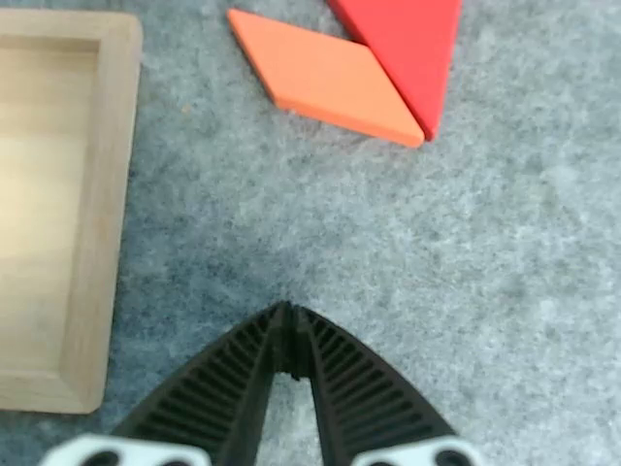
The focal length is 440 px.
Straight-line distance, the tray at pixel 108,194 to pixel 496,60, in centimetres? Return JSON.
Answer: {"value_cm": 13.2}
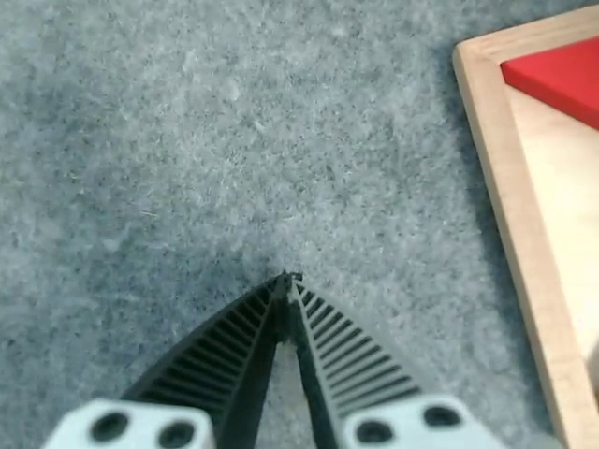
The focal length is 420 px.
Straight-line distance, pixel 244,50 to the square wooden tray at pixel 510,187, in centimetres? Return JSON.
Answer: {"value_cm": 9.6}
